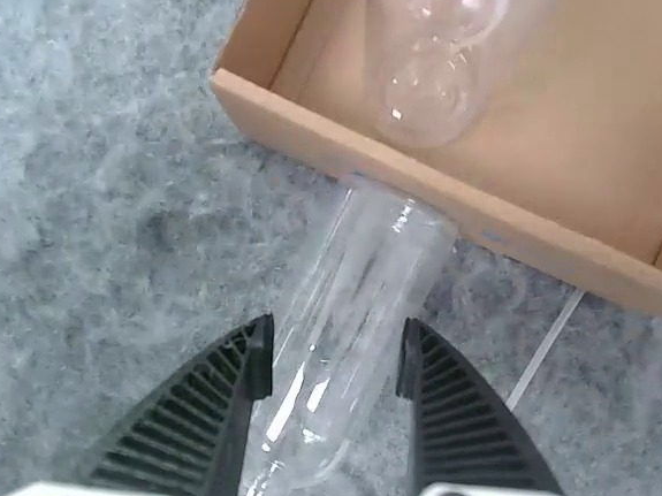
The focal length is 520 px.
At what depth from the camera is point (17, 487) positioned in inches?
7.28

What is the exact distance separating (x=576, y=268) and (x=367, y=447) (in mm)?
91

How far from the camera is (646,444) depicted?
6.94 inches

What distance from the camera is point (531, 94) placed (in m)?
0.193

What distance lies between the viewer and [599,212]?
18.5 centimetres

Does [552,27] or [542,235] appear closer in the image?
[542,235]

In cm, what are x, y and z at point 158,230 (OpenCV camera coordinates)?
(-6.4, -0.6, 19.3)

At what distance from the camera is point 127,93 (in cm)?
20.1

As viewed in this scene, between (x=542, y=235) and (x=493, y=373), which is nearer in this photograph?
(x=542, y=235)

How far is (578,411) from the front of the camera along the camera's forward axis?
17.9 cm

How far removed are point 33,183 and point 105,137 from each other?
32mm

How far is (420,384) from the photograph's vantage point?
0.366 ft

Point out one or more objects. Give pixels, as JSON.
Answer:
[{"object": "thin clear tube", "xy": [545, 348]}, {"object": "box wall", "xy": [431, 205]}, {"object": "clear bottle", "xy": [352, 287]}]

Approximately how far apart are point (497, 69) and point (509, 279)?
78 mm

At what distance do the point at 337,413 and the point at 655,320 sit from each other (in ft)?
0.379

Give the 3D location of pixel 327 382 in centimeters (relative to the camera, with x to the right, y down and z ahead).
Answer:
(-0.1, 4.8, 18.4)

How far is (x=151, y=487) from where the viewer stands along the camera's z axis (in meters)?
0.077
